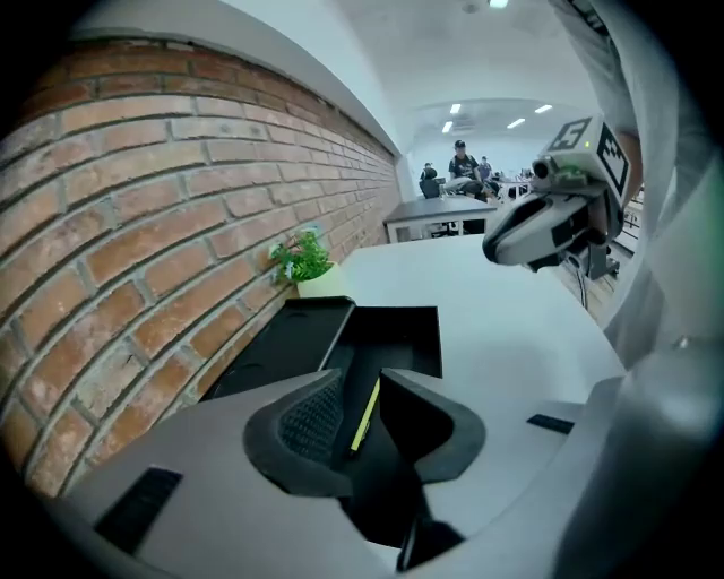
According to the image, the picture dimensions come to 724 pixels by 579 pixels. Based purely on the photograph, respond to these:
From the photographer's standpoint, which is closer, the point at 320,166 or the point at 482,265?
the point at 482,265

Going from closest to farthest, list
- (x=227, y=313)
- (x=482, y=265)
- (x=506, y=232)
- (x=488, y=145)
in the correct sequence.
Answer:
(x=506, y=232)
(x=227, y=313)
(x=482, y=265)
(x=488, y=145)

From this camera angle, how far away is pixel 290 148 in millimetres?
413

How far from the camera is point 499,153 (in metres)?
3.54

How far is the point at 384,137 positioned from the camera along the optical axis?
4.316 feet

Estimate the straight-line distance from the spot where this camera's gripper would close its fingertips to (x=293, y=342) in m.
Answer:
0.15

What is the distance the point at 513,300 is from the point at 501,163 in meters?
6.37

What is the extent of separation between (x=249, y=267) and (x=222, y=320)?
117 mm

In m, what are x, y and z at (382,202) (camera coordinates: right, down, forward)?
(0.177, -0.739, 1.435)

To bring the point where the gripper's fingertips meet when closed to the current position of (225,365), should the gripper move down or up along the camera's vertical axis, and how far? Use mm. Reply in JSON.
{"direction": "down", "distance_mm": 91}

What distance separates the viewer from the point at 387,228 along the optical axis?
140.9cm

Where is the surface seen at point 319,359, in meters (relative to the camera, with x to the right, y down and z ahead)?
(-0.050, 0.085, 0.185)

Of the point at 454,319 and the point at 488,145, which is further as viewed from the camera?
the point at 488,145

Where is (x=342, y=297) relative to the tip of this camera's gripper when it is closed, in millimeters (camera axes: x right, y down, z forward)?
(-40, -34, 153)

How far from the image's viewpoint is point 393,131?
1439mm

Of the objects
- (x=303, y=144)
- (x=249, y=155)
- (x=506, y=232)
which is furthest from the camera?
(x=303, y=144)

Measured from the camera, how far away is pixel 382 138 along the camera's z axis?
4.421 feet

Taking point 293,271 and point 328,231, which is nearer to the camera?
point 293,271

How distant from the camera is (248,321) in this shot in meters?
0.30

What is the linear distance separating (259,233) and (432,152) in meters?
6.02

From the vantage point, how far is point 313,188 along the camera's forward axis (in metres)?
0.53

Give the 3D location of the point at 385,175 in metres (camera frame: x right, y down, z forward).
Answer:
(0.239, -1.194, 1.663)

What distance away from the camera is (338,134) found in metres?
0.71

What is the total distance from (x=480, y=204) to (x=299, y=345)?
1.57 metres

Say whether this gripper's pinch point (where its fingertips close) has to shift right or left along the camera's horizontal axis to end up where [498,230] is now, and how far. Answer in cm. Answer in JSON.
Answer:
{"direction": "right", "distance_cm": 12.3}

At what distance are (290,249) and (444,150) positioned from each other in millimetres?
6075

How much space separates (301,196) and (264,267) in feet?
0.87
